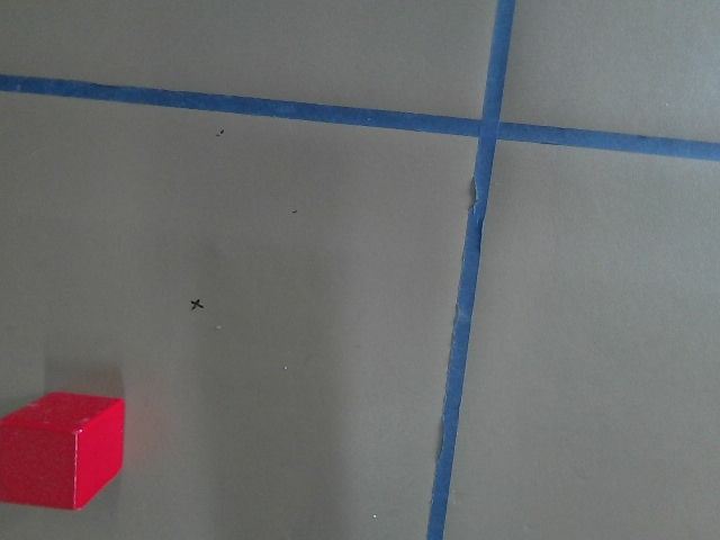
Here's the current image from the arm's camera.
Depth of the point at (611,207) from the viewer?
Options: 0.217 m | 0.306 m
0.306 m
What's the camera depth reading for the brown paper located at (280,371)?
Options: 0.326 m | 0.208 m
0.326 m
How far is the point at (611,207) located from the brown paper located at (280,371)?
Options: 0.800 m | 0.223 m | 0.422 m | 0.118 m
0.223 m
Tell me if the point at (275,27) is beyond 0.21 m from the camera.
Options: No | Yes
Yes
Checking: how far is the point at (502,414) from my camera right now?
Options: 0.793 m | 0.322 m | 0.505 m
0.322 m
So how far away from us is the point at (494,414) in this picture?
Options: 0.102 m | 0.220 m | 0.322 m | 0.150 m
0.322 m
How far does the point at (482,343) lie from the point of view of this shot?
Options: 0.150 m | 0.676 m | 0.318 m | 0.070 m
0.318 m
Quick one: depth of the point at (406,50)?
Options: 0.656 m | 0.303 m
0.303 m
